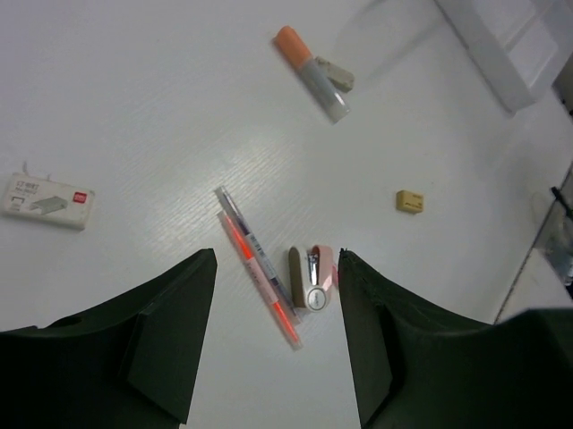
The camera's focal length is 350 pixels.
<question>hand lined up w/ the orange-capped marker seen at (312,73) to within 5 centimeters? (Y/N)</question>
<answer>N.</answer>
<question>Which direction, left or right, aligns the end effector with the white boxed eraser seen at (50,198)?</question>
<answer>left</answer>
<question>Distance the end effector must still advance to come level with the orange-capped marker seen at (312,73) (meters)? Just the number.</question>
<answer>0.291</answer>
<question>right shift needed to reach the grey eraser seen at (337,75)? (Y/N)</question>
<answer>Y.</answer>
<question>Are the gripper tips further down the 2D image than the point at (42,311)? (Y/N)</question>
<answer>N.</answer>
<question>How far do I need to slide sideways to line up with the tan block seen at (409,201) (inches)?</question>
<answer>right by 6.1</answer>
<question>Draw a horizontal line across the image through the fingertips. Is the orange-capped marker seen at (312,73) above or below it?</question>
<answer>Above.</answer>
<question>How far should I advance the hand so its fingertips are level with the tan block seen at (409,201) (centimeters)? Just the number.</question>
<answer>20.4</answer>
